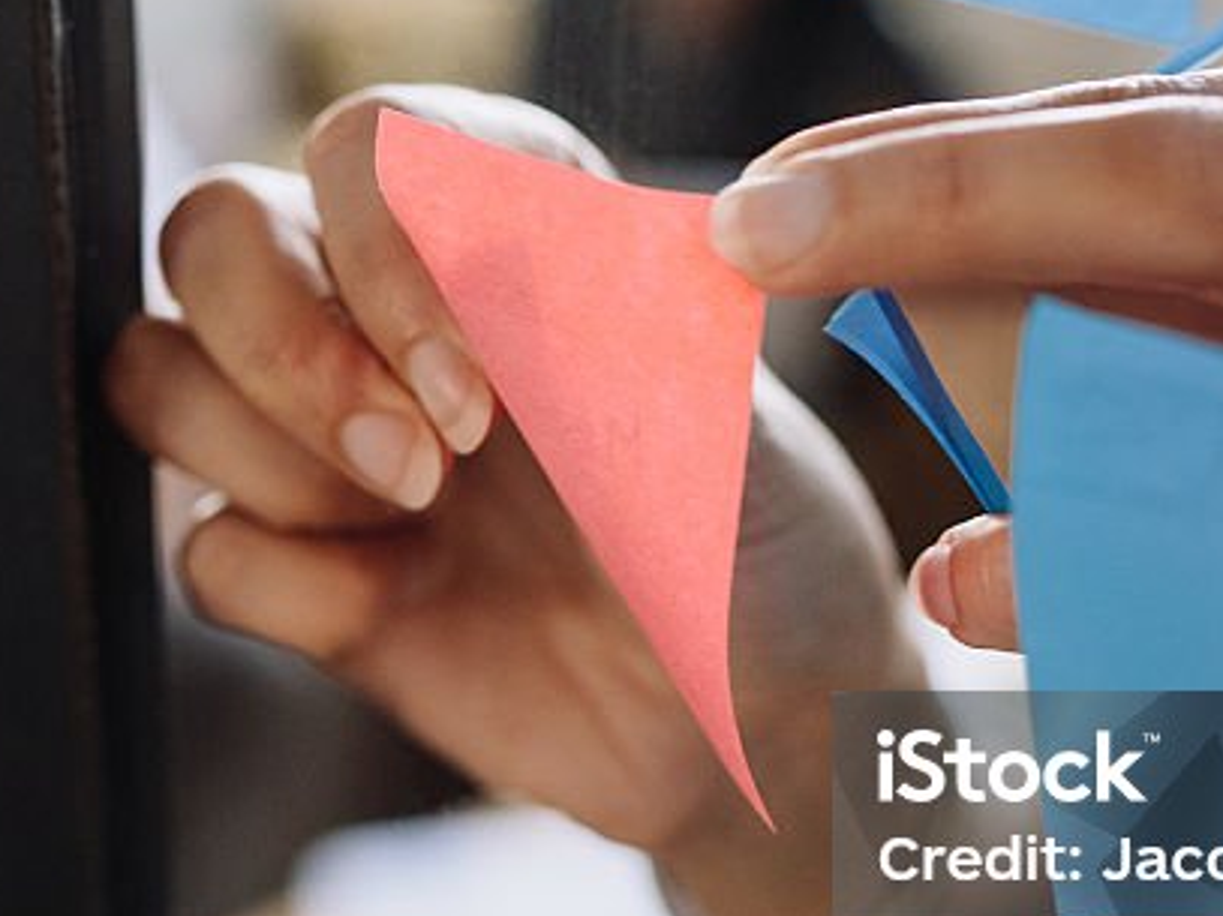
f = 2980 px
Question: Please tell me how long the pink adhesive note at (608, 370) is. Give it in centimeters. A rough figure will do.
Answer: 8 cm

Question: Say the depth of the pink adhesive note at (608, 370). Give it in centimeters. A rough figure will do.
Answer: 29 cm

